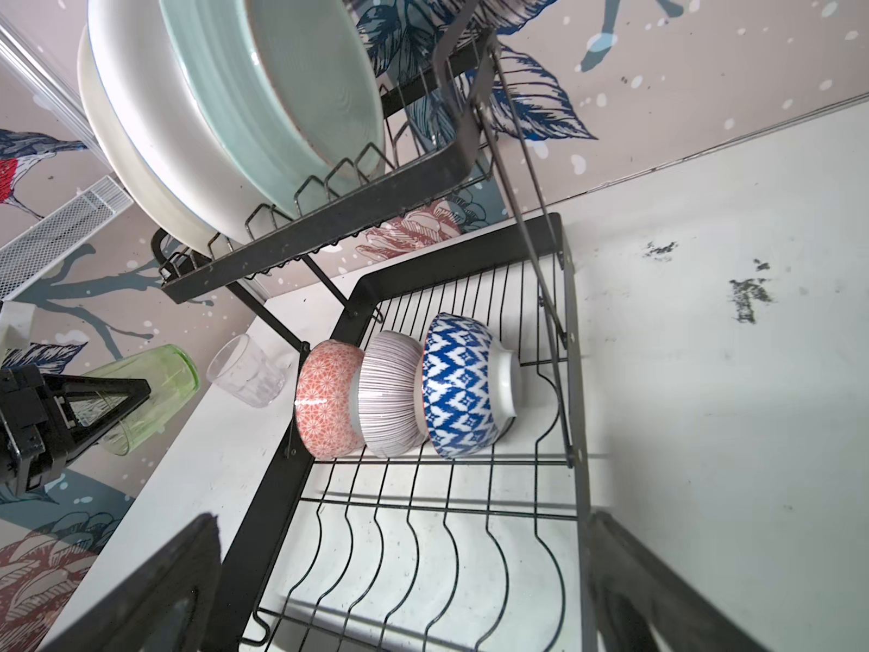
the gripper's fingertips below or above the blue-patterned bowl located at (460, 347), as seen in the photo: below
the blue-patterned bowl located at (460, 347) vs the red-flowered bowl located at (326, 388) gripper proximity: blue-patterned bowl
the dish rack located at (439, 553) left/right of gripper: right
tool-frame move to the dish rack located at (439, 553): 0.031 m right, 0.199 m down, 0.120 m forward
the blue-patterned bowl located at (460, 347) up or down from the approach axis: down
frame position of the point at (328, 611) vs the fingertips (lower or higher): lower
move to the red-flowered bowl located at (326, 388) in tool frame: 0.067 m left, 0.116 m down, 0.214 m forward
